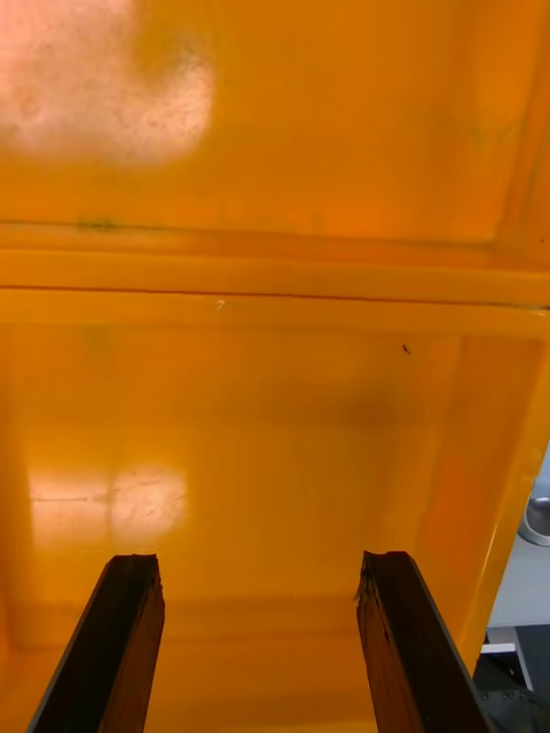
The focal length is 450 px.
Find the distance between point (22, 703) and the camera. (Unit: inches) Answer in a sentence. Along the camera's viewing axis, point (22, 703) is 12.3 in out.
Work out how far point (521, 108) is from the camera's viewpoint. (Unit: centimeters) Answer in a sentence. From where the picture was taken, point (521, 108) is about 23.8 cm away.
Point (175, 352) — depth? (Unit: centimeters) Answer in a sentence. The camera is separated from point (175, 352) by 26.5 cm.
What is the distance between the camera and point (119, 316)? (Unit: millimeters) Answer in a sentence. Measured from the camera, point (119, 316) is 191 mm away.
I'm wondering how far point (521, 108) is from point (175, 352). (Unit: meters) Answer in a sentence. Between point (175, 352) and point (521, 108), the distance is 0.232 m.
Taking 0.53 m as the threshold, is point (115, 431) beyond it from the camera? no
